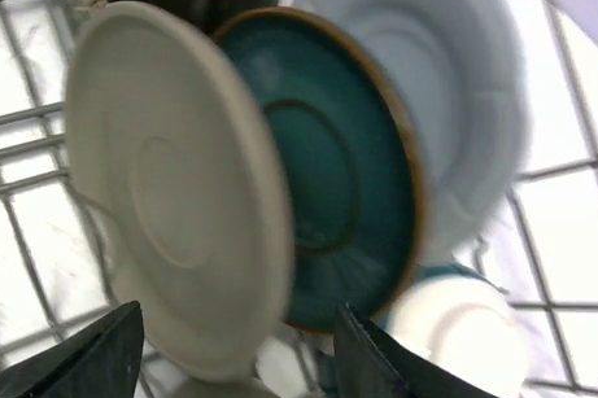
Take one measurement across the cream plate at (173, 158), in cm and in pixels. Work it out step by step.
True size: about 13.4 cm
Edges: (113, 4), (251, 370)
Apparent size = sqrt((251 - 113)^2 + (370 - 4)^2) = 391 px
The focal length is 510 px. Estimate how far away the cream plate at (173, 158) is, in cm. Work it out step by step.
Depth = focal length * true size / apparent size = 510 * 13.4 / 391 = 17.5 cm
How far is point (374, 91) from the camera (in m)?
0.170
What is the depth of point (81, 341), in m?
0.111
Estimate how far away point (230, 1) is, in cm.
22.1
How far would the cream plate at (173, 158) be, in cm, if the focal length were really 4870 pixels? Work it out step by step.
Depth = focal length * true size / apparent size = 4870 * 13.4 / 391 = 166.9 cm
